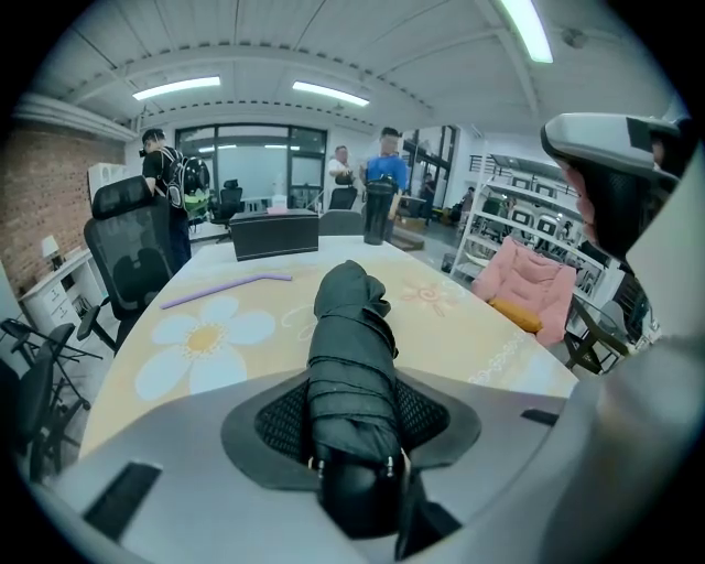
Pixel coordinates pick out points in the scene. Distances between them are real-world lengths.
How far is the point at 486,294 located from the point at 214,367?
1.229m

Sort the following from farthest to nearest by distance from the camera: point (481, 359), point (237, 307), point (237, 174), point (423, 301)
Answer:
point (237, 174)
point (423, 301)
point (237, 307)
point (481, 359)

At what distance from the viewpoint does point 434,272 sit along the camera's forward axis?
387 mm

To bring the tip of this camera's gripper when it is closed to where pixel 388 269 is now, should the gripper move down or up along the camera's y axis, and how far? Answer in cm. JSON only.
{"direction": "up", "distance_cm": 8.7}

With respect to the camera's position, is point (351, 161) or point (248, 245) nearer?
point (248, 245)

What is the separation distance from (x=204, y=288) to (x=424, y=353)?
1.197 feet

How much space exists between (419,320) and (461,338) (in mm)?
66

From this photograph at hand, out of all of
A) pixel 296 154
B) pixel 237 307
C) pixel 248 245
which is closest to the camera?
pixel 237 307

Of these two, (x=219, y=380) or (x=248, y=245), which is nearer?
(x=219, y=380)

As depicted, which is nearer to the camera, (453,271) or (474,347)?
(474,347)

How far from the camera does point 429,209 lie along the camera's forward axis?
4893 mm

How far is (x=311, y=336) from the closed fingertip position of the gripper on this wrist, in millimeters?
95

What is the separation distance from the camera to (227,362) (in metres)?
0.138

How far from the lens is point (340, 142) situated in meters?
3.574

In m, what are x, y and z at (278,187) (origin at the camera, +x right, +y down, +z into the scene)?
(-1.628, -2.160, 3.255)

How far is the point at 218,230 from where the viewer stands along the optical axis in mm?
3064

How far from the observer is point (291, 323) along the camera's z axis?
202mm

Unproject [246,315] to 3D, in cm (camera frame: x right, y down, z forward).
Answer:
(-14.1, 4.3, 20.2)

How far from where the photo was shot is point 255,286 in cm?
26.4

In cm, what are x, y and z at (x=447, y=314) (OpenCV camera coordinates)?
(15.8, 5.0, 24.7)

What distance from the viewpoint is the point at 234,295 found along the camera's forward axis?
0.771 feet

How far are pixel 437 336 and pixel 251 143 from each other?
478.9cm

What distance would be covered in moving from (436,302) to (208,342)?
342 millimetres

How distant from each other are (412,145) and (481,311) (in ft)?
21.340

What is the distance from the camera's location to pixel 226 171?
2.789 metres

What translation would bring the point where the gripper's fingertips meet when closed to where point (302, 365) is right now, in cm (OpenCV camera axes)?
(-5.6, 2.8, 4.3)

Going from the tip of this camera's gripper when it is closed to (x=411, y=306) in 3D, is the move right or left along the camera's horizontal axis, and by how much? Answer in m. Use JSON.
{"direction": "right", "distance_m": 0.090}
